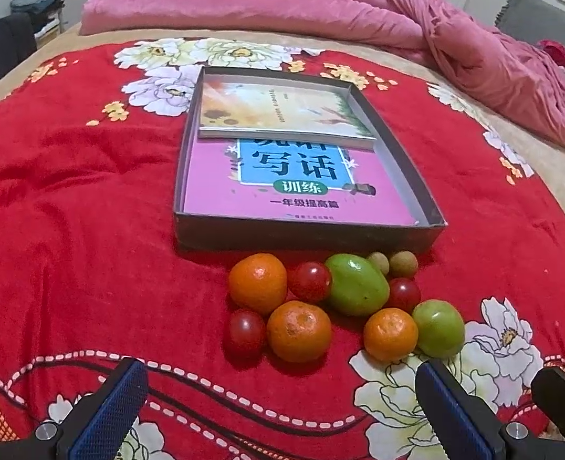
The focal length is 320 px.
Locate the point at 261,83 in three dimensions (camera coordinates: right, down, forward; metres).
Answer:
(-0.029, -0.208, 0.427)

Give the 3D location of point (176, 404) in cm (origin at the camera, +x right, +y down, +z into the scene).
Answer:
(-6.3, 10.1, 16.3)

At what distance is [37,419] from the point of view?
0.136 metres

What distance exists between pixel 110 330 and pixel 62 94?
0.377m

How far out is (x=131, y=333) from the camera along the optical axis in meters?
0.184

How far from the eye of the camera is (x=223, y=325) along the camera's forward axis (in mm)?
201

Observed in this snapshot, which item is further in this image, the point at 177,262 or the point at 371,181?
the point at 371,181

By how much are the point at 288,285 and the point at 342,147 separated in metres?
0.211

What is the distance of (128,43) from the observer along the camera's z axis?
48.5 cm

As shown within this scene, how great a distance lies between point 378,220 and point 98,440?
27.1 centimetres

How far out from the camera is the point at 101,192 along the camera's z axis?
0.870 feet

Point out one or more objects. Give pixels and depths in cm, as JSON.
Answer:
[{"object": "fruits", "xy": [300, 331], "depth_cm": 18.7}, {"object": "box", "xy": [307, 237], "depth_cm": 24.0}]

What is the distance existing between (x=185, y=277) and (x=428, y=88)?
58.1 centimetres

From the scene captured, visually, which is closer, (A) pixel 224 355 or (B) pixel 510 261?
(A) pixel 224 355

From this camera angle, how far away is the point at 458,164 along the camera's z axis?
0.390 meters

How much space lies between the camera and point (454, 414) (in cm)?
7.1

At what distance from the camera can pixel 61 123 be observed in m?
0.305

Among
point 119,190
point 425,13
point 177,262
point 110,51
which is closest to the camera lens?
point 177,262
